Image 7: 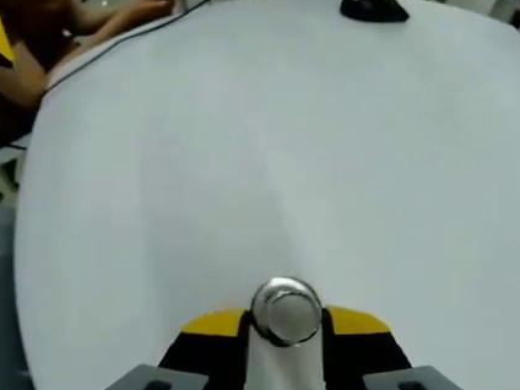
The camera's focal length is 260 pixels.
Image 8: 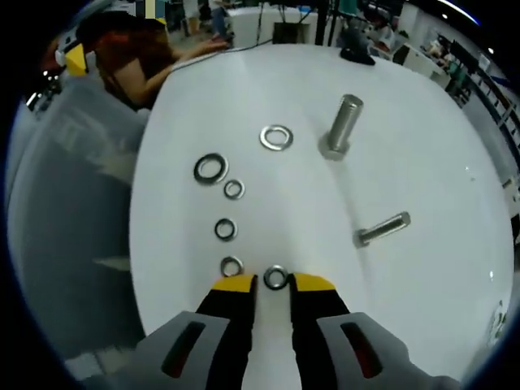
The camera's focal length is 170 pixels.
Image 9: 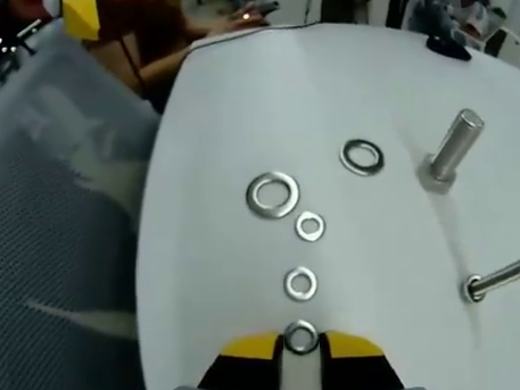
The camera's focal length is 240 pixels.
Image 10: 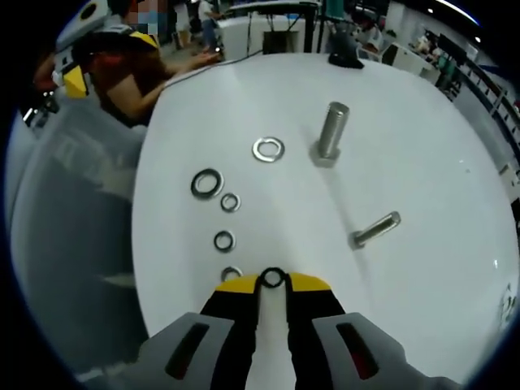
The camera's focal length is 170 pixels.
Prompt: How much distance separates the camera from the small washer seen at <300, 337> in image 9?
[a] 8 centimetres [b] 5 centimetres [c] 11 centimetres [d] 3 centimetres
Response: c

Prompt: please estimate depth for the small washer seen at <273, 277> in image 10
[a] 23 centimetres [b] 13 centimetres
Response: b

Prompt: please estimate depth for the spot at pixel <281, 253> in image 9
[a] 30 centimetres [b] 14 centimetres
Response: b

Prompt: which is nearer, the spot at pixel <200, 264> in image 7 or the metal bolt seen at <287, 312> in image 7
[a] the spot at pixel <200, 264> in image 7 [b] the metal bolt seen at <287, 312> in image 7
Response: b

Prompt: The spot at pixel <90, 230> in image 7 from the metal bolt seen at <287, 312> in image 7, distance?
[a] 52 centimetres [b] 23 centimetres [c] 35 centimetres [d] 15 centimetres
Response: d

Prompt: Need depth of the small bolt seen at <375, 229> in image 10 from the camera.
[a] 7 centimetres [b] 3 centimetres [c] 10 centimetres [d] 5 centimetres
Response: c

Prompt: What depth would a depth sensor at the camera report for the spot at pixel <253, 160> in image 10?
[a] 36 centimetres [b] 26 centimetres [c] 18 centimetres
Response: c

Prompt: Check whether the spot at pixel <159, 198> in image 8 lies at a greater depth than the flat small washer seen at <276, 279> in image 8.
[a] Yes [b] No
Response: a

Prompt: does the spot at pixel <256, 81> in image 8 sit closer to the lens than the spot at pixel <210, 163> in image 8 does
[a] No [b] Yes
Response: a

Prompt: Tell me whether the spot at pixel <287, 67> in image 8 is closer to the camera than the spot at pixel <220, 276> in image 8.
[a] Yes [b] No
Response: b

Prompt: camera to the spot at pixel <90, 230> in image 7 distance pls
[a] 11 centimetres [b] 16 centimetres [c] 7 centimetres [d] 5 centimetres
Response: b

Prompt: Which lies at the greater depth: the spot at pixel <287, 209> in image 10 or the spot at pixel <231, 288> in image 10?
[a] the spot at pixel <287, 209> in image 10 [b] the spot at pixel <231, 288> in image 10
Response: a

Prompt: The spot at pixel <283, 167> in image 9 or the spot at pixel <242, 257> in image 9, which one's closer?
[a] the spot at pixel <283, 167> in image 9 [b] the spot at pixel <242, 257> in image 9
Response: b

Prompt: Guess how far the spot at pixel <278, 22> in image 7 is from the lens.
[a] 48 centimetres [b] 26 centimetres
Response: b

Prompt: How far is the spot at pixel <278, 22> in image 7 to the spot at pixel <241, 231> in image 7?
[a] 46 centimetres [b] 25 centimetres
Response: b

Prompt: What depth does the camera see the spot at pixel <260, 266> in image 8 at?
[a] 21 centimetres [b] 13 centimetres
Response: b

